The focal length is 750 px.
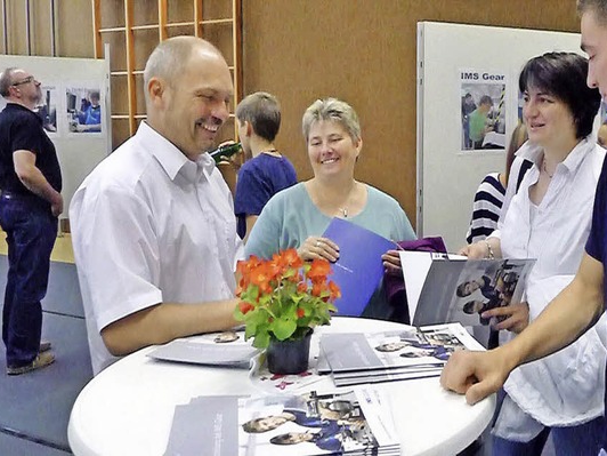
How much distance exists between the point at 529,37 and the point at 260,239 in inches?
115

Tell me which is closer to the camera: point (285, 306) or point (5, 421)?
point (285, 306)

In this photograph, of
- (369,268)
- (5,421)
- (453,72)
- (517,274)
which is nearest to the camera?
(517,274)

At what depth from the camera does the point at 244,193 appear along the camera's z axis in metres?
3.57

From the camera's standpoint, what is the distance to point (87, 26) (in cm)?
735

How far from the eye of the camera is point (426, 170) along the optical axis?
4317 mm

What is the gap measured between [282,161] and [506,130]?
1.64 m

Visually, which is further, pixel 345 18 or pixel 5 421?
pixel 345 18

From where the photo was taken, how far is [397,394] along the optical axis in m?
1.29

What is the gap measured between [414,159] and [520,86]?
10.9ft

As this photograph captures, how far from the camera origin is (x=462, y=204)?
4456 mm

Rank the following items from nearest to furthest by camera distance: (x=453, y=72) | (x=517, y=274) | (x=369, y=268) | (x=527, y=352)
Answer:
1. (x=527, y=352)
2. (x=517, y=274)
3. (x=369, y=268)
4. (x=453, y=72)

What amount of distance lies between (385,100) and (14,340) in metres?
3.01

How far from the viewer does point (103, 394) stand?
1.36m

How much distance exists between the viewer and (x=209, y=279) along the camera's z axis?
6.02 feet

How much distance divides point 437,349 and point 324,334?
273 millimetres

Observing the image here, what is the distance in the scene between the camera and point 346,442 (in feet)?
3.43

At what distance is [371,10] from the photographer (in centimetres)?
550

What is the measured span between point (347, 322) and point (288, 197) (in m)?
0.90

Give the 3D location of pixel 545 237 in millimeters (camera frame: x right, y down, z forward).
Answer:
(650, 24, 1984)

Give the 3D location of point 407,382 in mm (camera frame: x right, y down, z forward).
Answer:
(190, 280, 1350)

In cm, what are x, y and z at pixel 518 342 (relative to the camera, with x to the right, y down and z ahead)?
(39, 21, 135)
